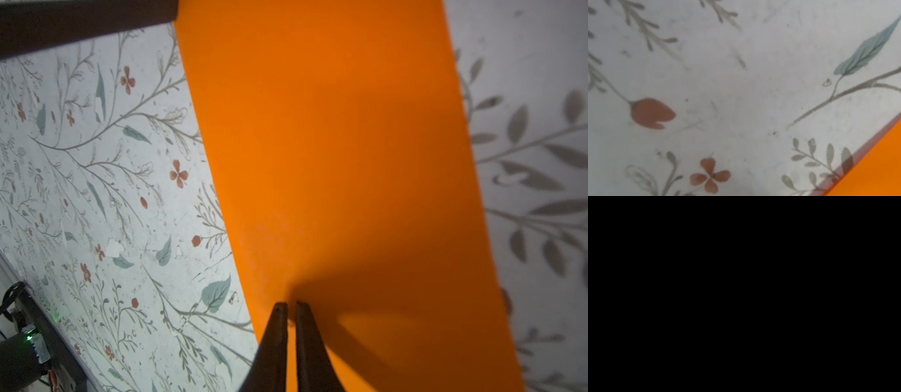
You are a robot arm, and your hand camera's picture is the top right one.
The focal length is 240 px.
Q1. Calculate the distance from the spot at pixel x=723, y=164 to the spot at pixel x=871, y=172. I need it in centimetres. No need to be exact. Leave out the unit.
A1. 6

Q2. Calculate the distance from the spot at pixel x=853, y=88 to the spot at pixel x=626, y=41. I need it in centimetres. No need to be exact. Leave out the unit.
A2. 7

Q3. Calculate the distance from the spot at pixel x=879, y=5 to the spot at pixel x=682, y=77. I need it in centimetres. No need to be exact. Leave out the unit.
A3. 7

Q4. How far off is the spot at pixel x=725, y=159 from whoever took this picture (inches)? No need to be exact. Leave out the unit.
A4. 3

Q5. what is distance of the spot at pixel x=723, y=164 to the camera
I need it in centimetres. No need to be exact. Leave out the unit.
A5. 8

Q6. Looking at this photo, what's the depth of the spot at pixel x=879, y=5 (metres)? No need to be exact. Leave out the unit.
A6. 0.08

